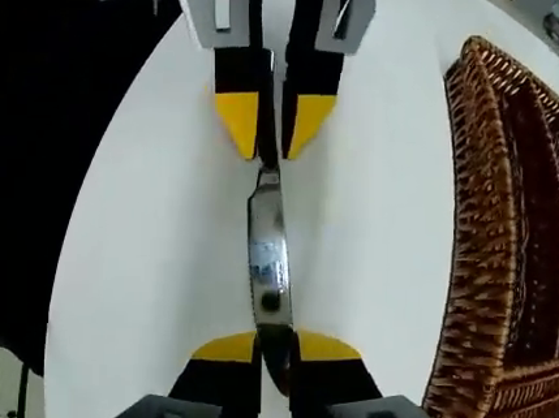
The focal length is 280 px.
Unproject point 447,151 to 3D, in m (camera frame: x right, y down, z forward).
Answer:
(0.128, -0.044, 0.179)

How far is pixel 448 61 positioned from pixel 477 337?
0.26m

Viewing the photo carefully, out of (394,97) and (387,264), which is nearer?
(387,264)

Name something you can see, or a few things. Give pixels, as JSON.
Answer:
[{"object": "brown wicker basket", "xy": [530, 258]}, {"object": "shiny metal utensil", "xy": [266, 255]}]

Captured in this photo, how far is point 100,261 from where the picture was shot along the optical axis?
0.13 meters

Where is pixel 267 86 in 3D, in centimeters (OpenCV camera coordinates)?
(-0.5, -5.9, 12.4)

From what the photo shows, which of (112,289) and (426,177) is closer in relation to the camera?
(112,289)

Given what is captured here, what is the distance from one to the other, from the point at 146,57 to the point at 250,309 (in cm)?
20.8

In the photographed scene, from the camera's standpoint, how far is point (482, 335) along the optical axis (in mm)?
105

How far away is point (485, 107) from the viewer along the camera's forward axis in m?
0.14

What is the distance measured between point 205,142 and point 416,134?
0.15 meters

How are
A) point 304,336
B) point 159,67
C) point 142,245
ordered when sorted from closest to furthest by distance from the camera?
1. point 304,336
2. point 142,245
3. point 159,67

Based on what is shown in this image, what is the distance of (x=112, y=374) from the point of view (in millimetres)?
109

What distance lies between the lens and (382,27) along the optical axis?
0.21 meters

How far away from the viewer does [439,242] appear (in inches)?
6.20

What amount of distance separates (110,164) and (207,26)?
99mm

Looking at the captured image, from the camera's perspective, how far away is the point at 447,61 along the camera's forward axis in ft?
0.71

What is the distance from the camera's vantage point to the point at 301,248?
5.71 inches
